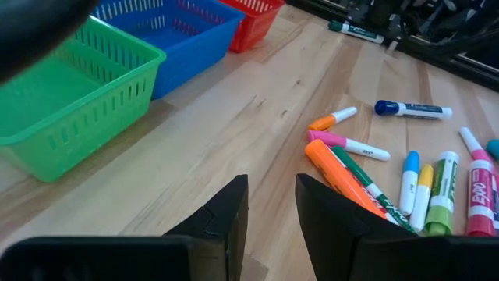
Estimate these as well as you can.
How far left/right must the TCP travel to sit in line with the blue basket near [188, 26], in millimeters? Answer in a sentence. To line the gripper up with the blue basket near [188, 26], it needs to move 91 mm left.
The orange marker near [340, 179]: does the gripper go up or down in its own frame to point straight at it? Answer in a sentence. In the gripper's own frame, pointing straight at the orange marker near [340, 179] requires the gripper to move down.
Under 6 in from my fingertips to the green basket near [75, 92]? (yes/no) no
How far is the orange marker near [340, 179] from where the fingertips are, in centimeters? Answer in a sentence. The orange marker near [340, 179] sits 11.3 cm from the gripper's fingertips.
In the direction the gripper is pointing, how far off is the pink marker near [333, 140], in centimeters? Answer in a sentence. The forward offset of the pink marker near [333, 140] from the gripper's fingertips along the gripper's axis is 13.2 cm.
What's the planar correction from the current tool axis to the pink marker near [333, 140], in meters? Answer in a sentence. The sideways and vertical offset from the gripper's axis to the pink marker near [333, 140] is 0.068 m right and 0.025 m down.
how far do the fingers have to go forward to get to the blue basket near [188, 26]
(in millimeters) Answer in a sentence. The gripper's remaining advance to be level with the blue basket near [188, 26] is 255 mm.
